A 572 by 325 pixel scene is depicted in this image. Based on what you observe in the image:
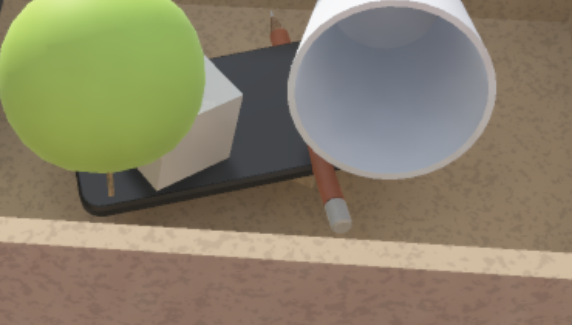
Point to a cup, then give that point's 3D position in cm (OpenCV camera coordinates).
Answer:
(390, 65), at (4.9, -4.6, 58.3)

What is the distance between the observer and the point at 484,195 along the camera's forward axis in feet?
1.989

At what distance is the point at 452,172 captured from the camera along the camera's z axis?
615 millimetres

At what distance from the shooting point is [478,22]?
68.5 cm

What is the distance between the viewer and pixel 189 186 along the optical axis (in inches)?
21.83

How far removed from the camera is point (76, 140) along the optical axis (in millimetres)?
450

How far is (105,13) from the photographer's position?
446 mm

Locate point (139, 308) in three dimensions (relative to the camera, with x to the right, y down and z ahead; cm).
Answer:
(-4.8, 4.8, 39.6)

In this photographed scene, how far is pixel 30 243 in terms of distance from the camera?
0.370 meters

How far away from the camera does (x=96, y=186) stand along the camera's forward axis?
0.555 metres

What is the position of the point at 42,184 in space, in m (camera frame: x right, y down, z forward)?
(-0.121, 0.011, 0.597)
